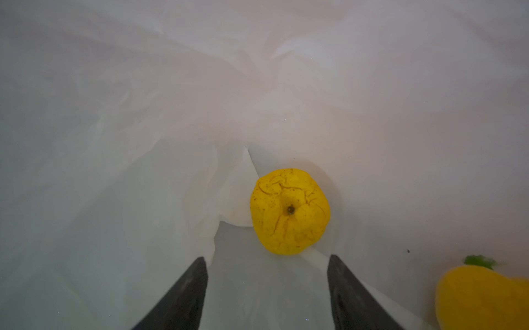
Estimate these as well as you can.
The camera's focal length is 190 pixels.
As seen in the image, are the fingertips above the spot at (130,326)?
Yes.
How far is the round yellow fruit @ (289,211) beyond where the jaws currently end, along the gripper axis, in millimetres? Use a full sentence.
The forward offset of the round yellow fruit @ (289,211) from the gripper's fingertips along the approach axis is 60 millimetres.
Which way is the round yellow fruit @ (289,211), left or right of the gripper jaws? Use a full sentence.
In this image, the round yellow fruit @ (289,211) sits on the gripper's right.
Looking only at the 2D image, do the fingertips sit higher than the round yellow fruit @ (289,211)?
No.
